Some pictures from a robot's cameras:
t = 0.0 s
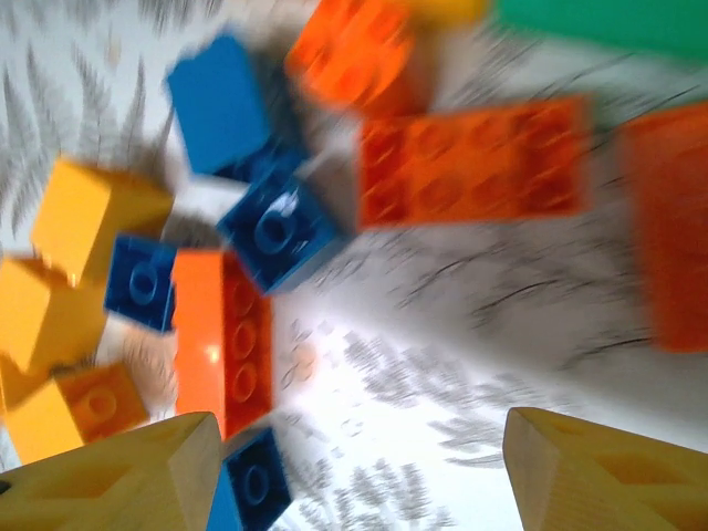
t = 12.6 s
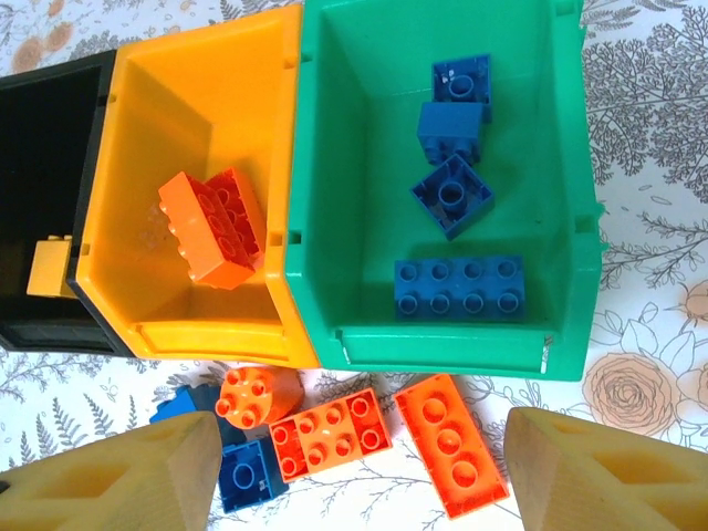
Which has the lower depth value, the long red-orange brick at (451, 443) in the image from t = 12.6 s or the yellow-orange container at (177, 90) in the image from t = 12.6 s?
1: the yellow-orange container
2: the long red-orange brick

2

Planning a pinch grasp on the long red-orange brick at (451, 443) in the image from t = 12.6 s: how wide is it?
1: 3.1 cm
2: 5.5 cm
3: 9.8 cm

1

